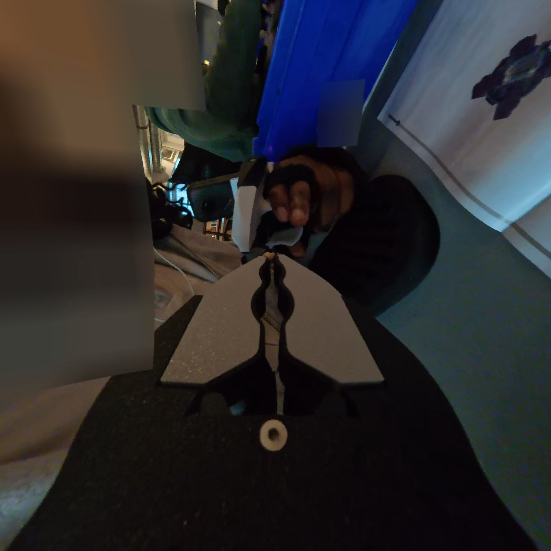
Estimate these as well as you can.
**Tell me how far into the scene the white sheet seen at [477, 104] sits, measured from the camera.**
16 centimeters.

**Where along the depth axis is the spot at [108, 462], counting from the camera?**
5 centimeters.

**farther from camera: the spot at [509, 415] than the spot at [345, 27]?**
No.

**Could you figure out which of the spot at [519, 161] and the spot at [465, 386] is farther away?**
The spot at [465, 386].

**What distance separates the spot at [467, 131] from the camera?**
16 centimeters.

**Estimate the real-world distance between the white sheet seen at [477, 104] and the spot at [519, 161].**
6 centimeters.

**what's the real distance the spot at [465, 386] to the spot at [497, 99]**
18 centimeters.

